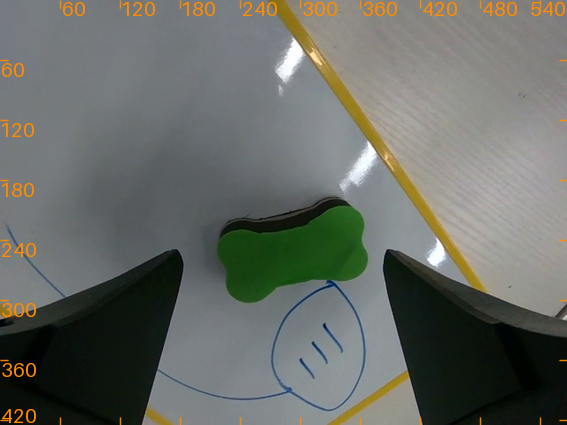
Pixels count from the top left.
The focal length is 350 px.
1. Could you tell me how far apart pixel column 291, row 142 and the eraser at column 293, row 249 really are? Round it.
5 cm
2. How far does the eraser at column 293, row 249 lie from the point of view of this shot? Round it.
17 cm
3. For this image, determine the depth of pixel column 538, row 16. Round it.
16 cm
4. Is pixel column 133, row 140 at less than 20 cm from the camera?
yes
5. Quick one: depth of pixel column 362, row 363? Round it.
22 cm
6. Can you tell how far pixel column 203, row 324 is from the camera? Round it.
20 cm
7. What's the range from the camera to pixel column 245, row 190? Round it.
18 cm
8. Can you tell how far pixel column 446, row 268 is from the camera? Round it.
21 cm
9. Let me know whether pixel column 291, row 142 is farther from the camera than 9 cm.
yes
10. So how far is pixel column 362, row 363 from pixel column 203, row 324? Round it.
11 cm
